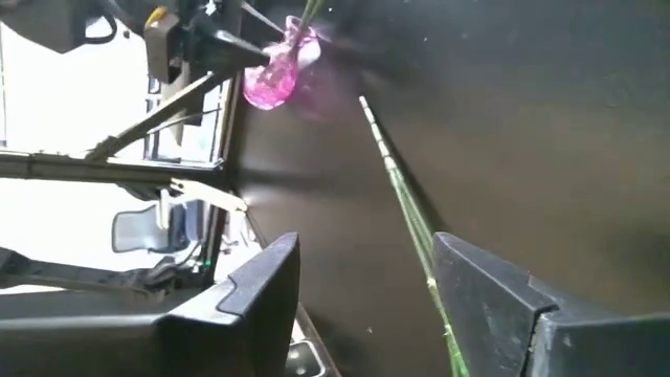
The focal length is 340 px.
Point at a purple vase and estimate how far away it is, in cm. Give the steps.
Location: (270, 80)
Edge pixels: (251, 102), (311, 27)
Size in pixels = √((311 − 251)² + (102 − 27)²) = 96 px
Real size ≈ 11.4 cm
Depth = focal length × real size / size in pixels = 340 × 11.4 / 96 = 40.4 cm
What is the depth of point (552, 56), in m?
0.17
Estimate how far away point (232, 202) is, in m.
0.60
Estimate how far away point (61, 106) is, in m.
2.54
